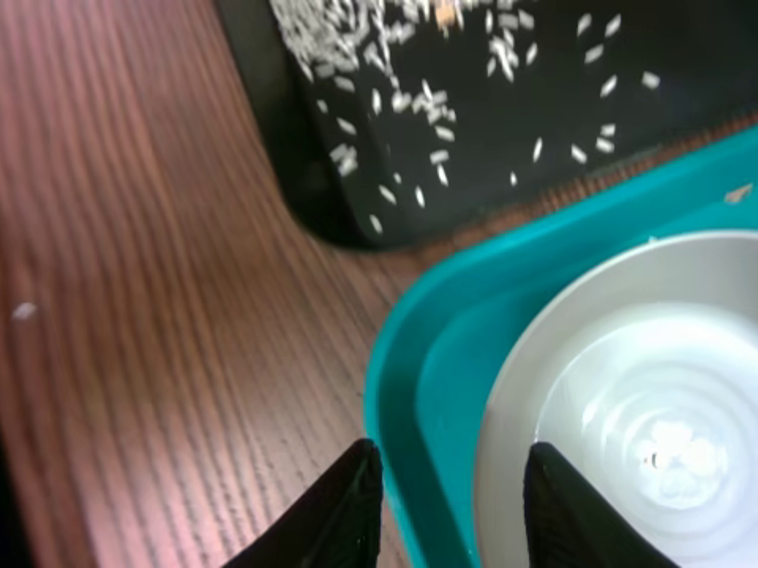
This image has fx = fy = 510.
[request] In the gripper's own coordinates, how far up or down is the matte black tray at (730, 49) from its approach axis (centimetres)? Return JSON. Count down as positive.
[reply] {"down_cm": -7.1}
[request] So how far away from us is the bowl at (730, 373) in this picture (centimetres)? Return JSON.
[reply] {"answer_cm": 15.6}
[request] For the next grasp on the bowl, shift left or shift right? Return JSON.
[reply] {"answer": "right"}
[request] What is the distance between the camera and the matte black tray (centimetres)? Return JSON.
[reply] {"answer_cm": 17.6}
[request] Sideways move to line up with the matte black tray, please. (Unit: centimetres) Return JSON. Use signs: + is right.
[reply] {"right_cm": 9.6}
